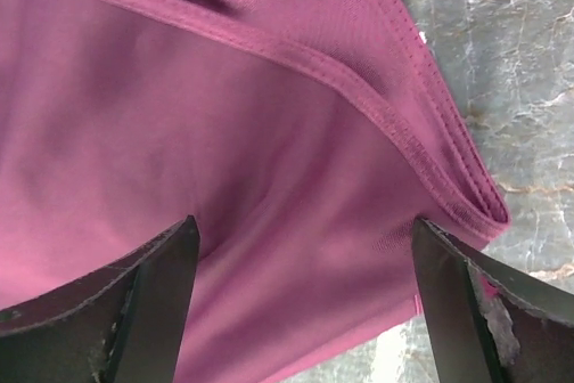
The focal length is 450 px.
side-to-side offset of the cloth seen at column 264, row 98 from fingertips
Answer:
13 mm to the left
